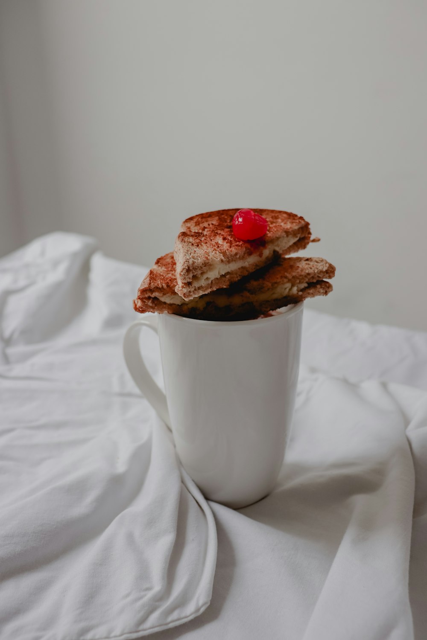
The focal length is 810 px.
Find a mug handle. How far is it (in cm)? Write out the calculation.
Position in the image: (142, 369)
Endpoints: (132, 324), (169, 428)
Size in pixels = sqrt((169 - 132)**2 + (428 - 324)**2) = 110 px
Actual size ~ 7.5 cm
Depth = focal length * actual size / size in pixels = 810 * 7.5 / 110 = 55.2 cm
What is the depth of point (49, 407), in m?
0.616
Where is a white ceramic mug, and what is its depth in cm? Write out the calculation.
Position in the image: (225, 397)
Endpoints: (206, 322), (250, 502)
Size in pixels = sqrt((250 - 206)**2 + (502 - 322)**2) = 185 px
Actual size ~ 11.1 cm
Depth = focal length * actual size / size in pixels = 810 * 11.1 / 185 = 48.6 cm
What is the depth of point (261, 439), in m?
0.489
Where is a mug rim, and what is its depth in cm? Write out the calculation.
Position in the image: (238, 323)
Endpoints: (161, 315), (301, 308)
Size in pixels = sqrt((301 - 161)**2 + (315 - 308)**2) = 140 px
Actual size ~ 7.9 cm
Depth = focal length * actual size / size in pixels = 810 * 7.9 / 140 = 45.7 cm
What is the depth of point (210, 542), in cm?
46.8
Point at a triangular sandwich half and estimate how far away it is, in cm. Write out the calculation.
Position in the image: (228, 252)
Endpoints: (176, 266), (308, 224)
Size in pixels = sqrt((308 - 176)**2 + (266 - 224)**2) = 139 px
Actual size ~ 8.1 cm
Depth = focal length * actual size / size in pixels = 810 * 8.1 / 139 = 47.2 cm
